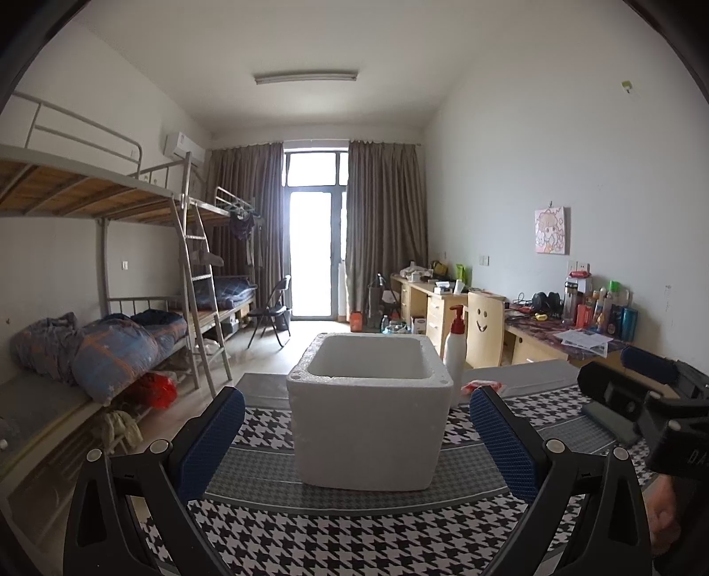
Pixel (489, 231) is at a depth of 2.17 m.
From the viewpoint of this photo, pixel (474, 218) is 2.44 m away.
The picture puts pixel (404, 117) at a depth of 3.23 m.
